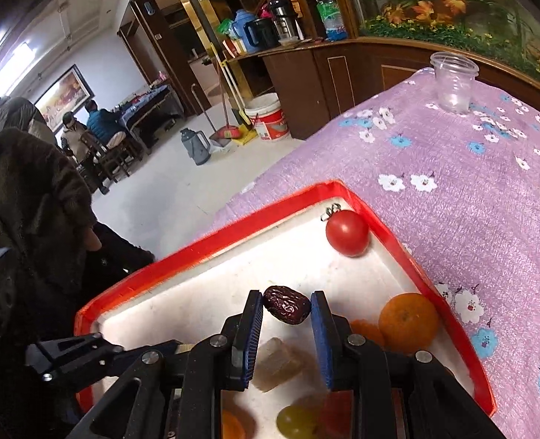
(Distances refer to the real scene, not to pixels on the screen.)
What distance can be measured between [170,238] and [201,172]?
0.675 m

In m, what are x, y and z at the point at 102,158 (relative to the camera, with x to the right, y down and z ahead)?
(-2.425, -0.935, 2.560)

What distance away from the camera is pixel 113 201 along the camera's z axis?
247.1 centimetres

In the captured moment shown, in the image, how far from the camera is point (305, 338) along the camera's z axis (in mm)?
127

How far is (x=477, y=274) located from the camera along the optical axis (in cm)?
11.0

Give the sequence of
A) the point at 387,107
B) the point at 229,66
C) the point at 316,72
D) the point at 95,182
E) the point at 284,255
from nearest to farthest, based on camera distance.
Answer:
the point at 284,255, the point at 387,107, the point at 316,72, the point at 229,66, the point at 95,182

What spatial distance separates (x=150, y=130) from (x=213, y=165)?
220.6 centimetres

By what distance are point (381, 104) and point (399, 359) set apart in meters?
0.318

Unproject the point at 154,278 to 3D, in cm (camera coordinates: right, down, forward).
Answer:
(-10.1, 4.9, 17.6)

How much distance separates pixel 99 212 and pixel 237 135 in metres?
2.196

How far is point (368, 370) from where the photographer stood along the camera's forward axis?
0.181 ft

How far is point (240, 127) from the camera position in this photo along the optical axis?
2.006 metres

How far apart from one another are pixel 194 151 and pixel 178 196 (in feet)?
1.378

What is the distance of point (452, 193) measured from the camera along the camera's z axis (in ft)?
0.511

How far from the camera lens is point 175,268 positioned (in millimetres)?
177

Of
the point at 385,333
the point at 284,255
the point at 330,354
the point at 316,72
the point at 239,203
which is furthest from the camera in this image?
the point at 316,72

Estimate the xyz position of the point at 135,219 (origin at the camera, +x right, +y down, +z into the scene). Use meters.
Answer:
(-1.285, -0.021, 1.900)

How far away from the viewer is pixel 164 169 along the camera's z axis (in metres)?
2.295

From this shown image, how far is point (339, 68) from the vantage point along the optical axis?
41.01 inches

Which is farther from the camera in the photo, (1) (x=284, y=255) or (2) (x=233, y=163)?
(2) (x=233, y=163)

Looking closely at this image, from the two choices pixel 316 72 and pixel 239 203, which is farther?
pixel 316 72

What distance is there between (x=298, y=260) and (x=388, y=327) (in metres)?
0.084
